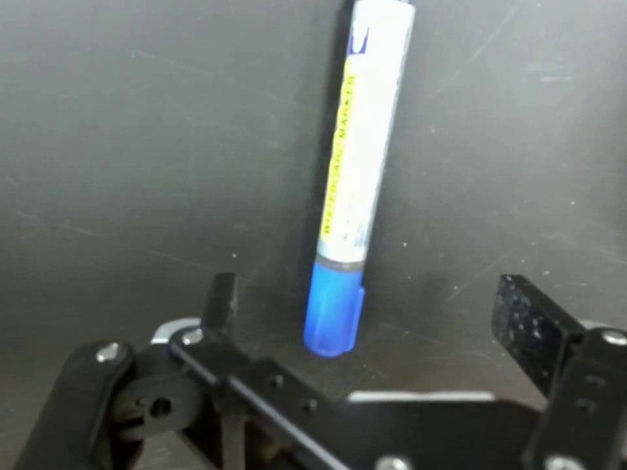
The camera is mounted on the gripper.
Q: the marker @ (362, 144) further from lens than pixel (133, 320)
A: no
